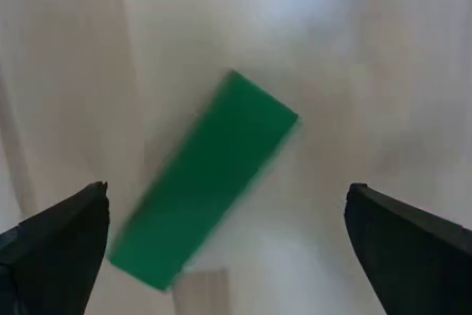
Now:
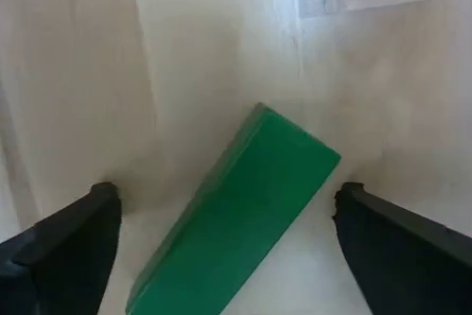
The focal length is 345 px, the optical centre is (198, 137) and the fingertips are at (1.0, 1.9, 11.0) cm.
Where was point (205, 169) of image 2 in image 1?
[177, 133]
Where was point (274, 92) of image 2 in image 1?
[244, 59]
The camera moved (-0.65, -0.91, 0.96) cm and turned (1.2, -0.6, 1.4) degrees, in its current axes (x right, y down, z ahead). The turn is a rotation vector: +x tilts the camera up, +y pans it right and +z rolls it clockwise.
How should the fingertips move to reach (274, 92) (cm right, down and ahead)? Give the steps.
In image 1: (244, 59)
Lens distortion: small
With the camera's turn undone = (244, 59) rotated by (-1.2, 0.6, -1.4) degrees = (246, 65)
Parallax in x = 246 - 274 = -28 px
Pixels from centre = 246 - 198 = 48 px
Depth = (focal length × move right - pixels from centre × move ahead) / parallax = (345 × (-0.65) - 48 × 0.96) / (-28) = (-224.25 - 46.08) / (-28) = -270.33 / (-28) = 9.7 cm
Right of the camera = (x - centre x) × depth / focal length = (274 - 198) × 9.7 / 345 = 2.1 cm
Down from the camera = (y - centre y) × depth / focal length = (92 - 137) × 9.7 / 345 = -1.3 cm
From the fingertips = (right, down, depth) - fingertips = (2.1, -1.3, 9.7) - (1.0, 1.9, 11.0) = (1.1, -3.2, -1.3) cm
Would closing now pinch that exact spot? no
